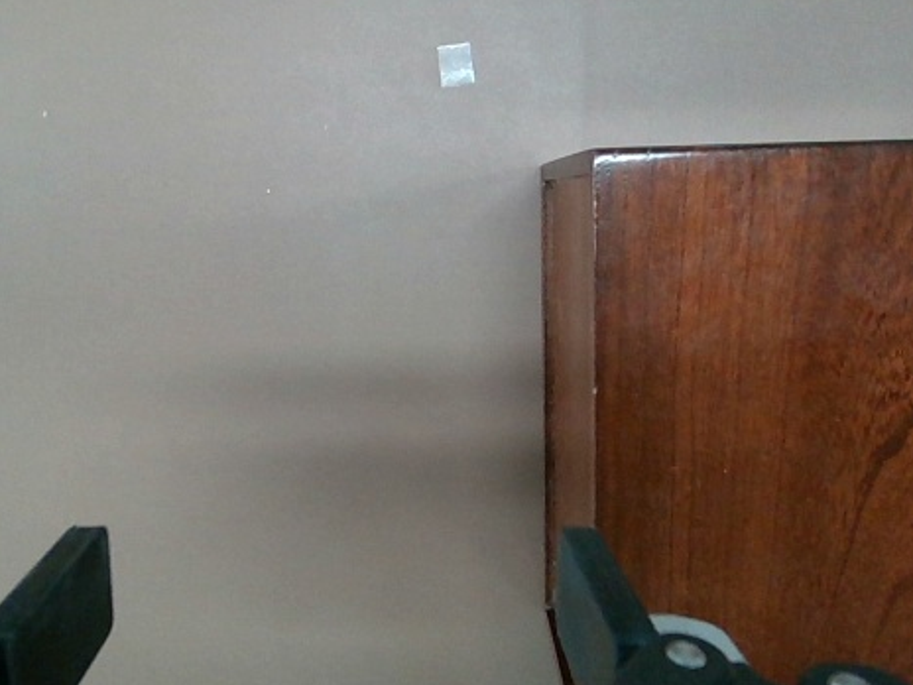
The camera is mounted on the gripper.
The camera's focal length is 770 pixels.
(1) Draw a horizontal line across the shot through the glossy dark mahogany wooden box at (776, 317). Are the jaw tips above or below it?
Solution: Below.
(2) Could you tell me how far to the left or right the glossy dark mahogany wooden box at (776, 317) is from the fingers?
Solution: 0.191m to the right.
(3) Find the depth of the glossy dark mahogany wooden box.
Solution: 0.349m.
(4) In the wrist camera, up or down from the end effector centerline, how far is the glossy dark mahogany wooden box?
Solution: 0.023m up.
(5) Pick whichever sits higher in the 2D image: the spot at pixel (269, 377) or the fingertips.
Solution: The spot at pixel (269, 377).
